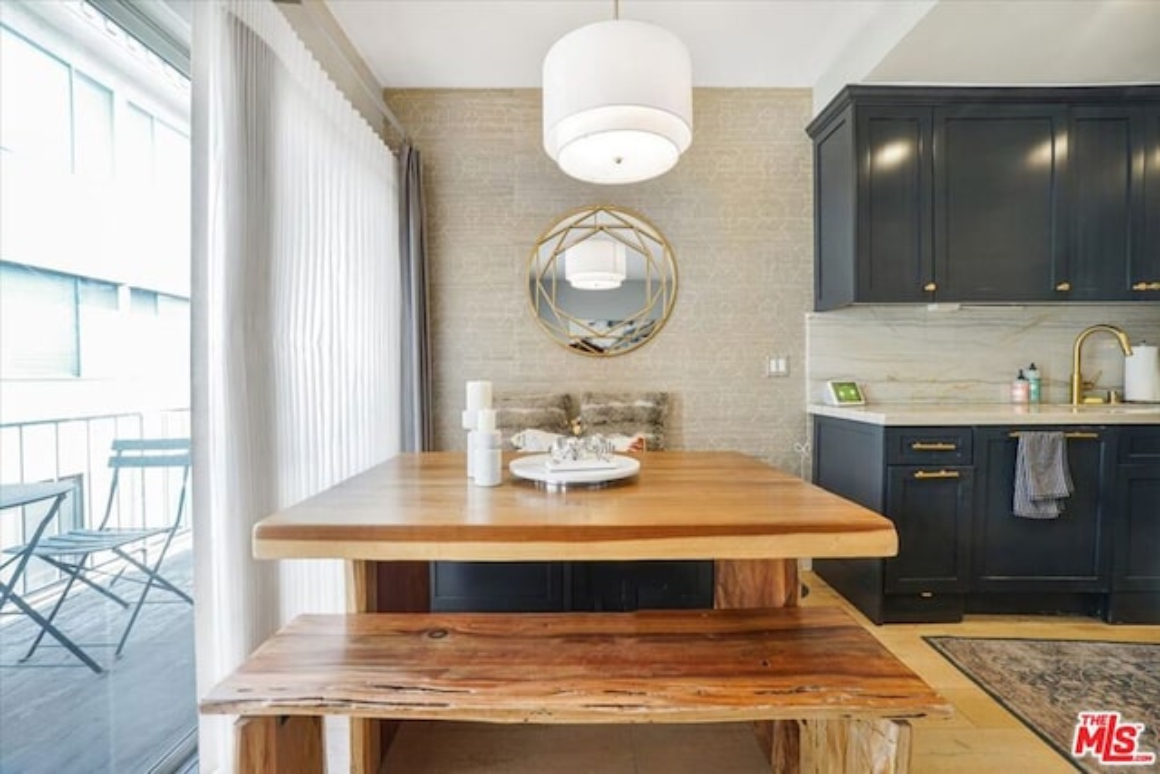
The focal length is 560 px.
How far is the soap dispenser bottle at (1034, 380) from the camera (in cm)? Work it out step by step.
Opposite edges: (1030, 362), (1038, 403)
Actual size ≈ 23.1 cm
Apparent size = √((1038 - 1030)² + (403 - 362)²) = 42 px
Depth = focal length · actual size / apparent size = 560 · 23.1 / 42 = 308.0 cm
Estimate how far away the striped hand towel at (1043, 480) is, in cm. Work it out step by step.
Opposite edges: (1042, 431), (1042, 519)
Actual size ≈ 40.0 cm
Apparent size = 519 - 431 = 88 px
Depth = focal length · actual size / apparent size = 560 · 40.0 / 88 = 254.5 cm
